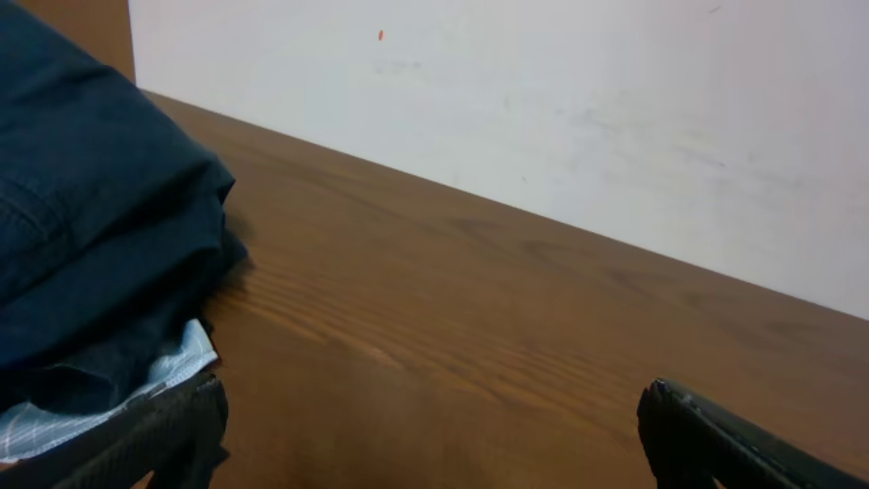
(1) fingertips—the navy fabric at pixel (x=118, y=249) distance in mm? Tell me briefly.
Solution: Around 227 mm, I'd say.
